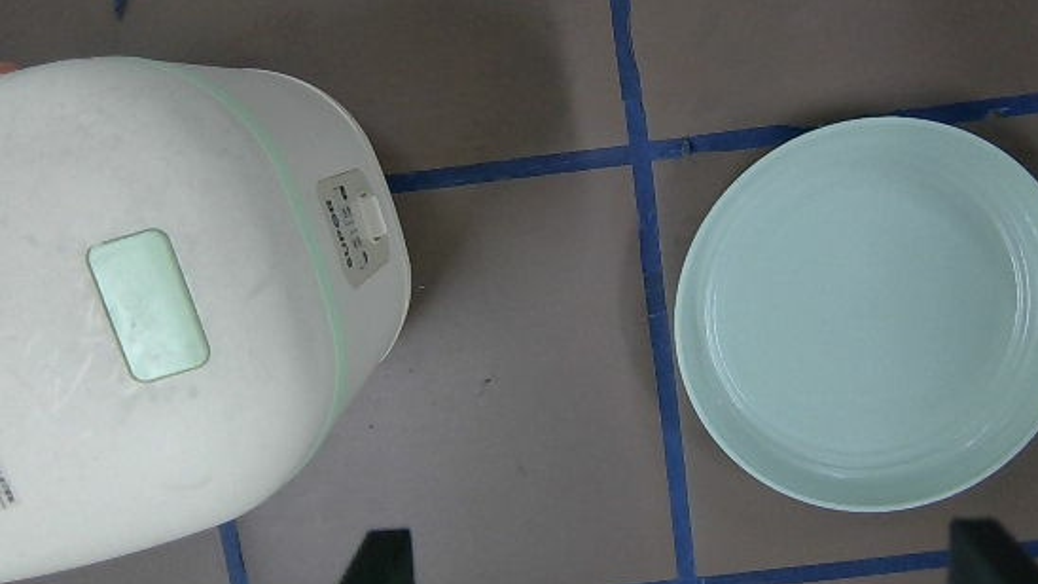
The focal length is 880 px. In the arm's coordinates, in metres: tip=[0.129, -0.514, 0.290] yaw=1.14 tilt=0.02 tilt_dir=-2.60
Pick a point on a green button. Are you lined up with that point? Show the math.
Green button: at (137, 270)
Where the gripper would land: (643, 276)
Gap right in the image ≈ -0.158 m
Gap up in the image ≈ 0.037 m
Image right, in the arm's axes = (cos(yaw), sin(yaw)) = (cos(1.14), sin(1.14)) = (0.418, 0.909)
Image up, in the arm's axes = (-sin(yaw), cos(yaw)) = (-0.909, 0.418)
Move = gap right * image right + gap up * image up = -0.158 * (0.418, 0.909) + 0.037 * (-0.909, 0.418) = (-0.100, -0.128) m
New position = tip + move = (0.129, -0.514) + (-0.100, -0.128) = (0.029, -0.642) m
Distance to move = sqrt((-0.100)^2 + (-0.128)^2) = 0.162 m
Lined up (within 0.02 m)? 0.162 >= 0.02, so no
